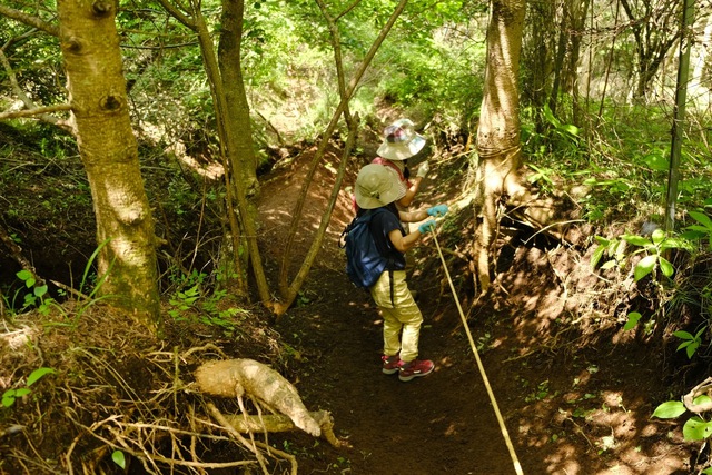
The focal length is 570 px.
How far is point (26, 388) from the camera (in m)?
2.535
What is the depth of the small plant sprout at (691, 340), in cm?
358.6
